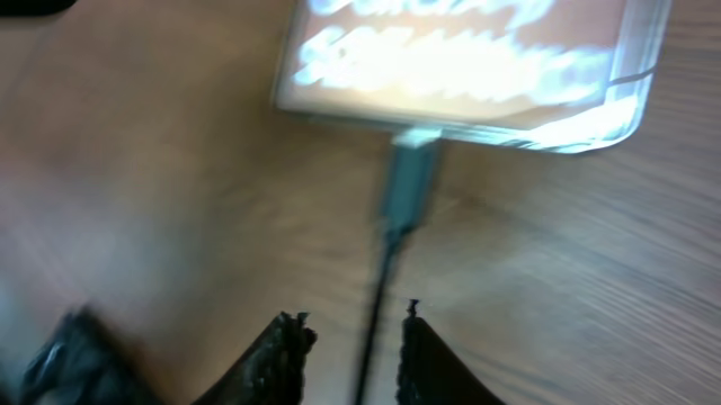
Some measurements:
(1) Report the depth value at pixel x=242, y=376. [cm]
Solution: 6.3
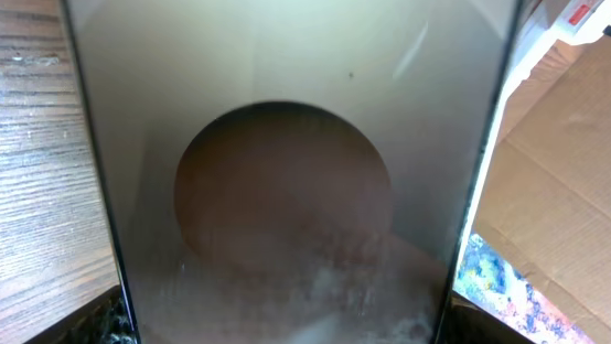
(2) Report the depth value at pixel x=188, y=234. [cm]
Solution: 7.7
